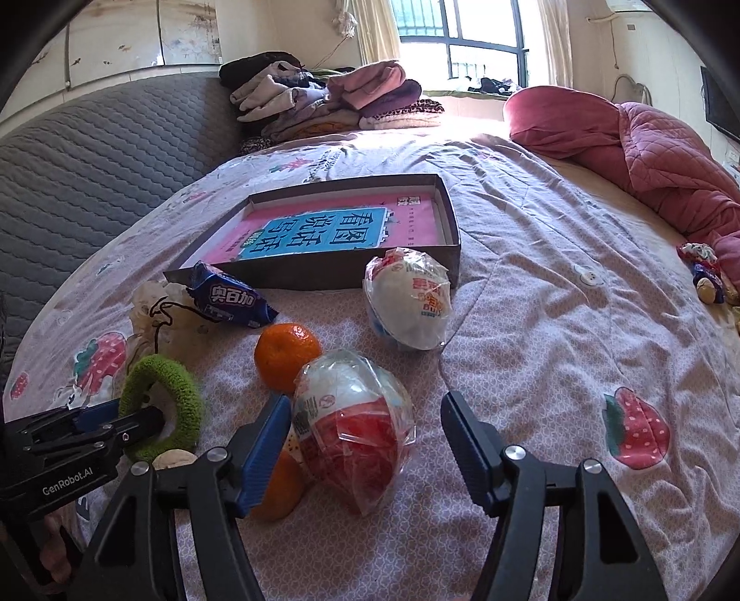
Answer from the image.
Query: Estimate the true distance between the spot at pixel x=495, y=411 and the shallow box near x=455, y=240.
Result: 14.1cm.
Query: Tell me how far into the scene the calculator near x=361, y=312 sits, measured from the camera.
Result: I'd need a view that shows the calculator, and this one doesn't.
Query: Looking at this photo, what's the depth of the red-and-white wrapped egg near x=356, y=426?
Result: 9.4cm.
